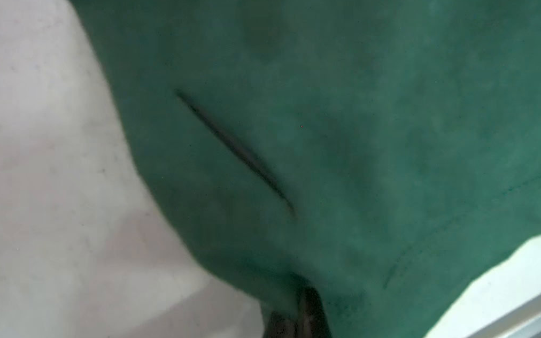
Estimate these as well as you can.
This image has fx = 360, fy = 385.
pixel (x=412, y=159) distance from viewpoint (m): 0.09
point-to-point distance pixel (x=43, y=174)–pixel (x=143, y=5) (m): 0.04
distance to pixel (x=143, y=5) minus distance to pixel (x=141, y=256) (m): -0.03
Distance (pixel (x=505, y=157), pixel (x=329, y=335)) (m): 0.06
